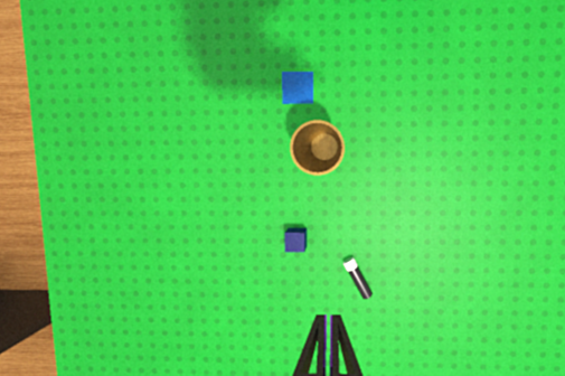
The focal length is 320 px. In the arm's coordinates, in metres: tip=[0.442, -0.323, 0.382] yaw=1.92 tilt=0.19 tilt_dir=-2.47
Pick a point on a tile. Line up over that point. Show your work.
Tile: at (297, 87)
Where the gripper would land: (345, 182)
Error right in the picture ≈ -0.075 m
Error up in the picture ≈ 0.144 m
Picture right, in the arm's axes = (cos(yaw), sin(yaw)) = (cos(1.92), sin(1.92)) = (-0.342, 0.940)
Picture up, in the arm's axes = (-sin(yaw), cos(yaw)) = (-0.940, -0.342)
Move = error right * picture right + error up * picture up = -0.075 * (-0.342, 0.940) + 0.144 * (-0.940, -0.342) = (-0.110, -0.120) m
Target = tip + move = (0.442, -0.323) + (-0.110, -0.120) = (0.332, -0.443) m
Distance to move = sqrt((-0.110)^2 + (-0.120)^2) = 0.163 m
Lined up already (within 0.02 m)? 0.163 >= 0.02, so no
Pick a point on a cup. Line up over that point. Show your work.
Cup: at (317, 147)
Where the gripper would land: (345, 182)
Error right in the picture ≈ -0.044 m
Error up in the picture ≈ 0.055 m
Picture right, in the arm's axes = (cos(yaw), sin(yaw)) = (cos(1.92), sin(1.92)) = (-0.342, 0.940)
Picture up, in the arm's axes = (-sin(yaw), cos(yaw)) = (-0.940, -0.342)
Move = error right * picture right + error up * picture up = -0.044 * (-0.342, 0.940) + 0.055 * (-0.940, -0.342) = (-0.037, -0.060) m
Target = tip + move = (0.442, -0.323) + (-0.037, -0.060) = (0.405, -0.383) m
Distance to move = sqrt((-0.037)^2 + (-0.060)^2) = 0.070 m
Lined up already (within 0.02 m)? 0.070 >= 0.02, so no
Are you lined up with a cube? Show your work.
Cube: at (295, 240)
Where the gripper would land: (345, 182)
Error right in the picture ≈ -0.072 m
Error up in the picture ≈ -0.084 m
Picture right, in the arm's axes = (cos(yaw), sin(yaw)) = (cos(1.92), sin(1.92)) = (-0.342, 0.940)
Picture up, in the arm's axes = (-sin(yaw), cos(yaw)) = (-0.940, -0.342)
Move = error right * picture right + error up * picture up = -0.072 * (-0.342, 0.940) + (-0.084) * (-0.940, -0.342) = (0.104, -0.039) m
Target = tip + move = (0.442, -0.323) + (0.104, -0.039) = (0.546, -0.362) m
Distance to move = sqrt(0.104^2 + (-0.039)^2) = 0.111 m
Lined up (within 0.02 m)? 0.111 >= 0.02, so no
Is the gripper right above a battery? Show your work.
Battery: at (358, 278)
Where the gripper would land: (345, 182)
Error right in the picture ≈ 0.023 m
Error up in the picture ≈ -0.145 m
Picture right, in the arm's axes = (cos(yaw), sin(yaw)) = (cos(1.92), sin(1.92)) = (-0.342, 0.940)
Picture up, in the arm's axes = (-sin(yaw), cos(yaw)) = (-0.940, -0.342)
Move = error right * picture right + error up * picture up = 0.023 * (-0.342, 0.940) + (-0.145) * (-0.940, -0.342) = (0.128, 0.071) m
Target = tip + move = (0.442, -0.323) + (0.128, 0.071) = (0.570, -0.252) m
Distance to move = sqrt(0.128^2 + 0.071^2) = 0.146 m
Lined up (within 0.02 m)? 0.146 >= 0.02, so no
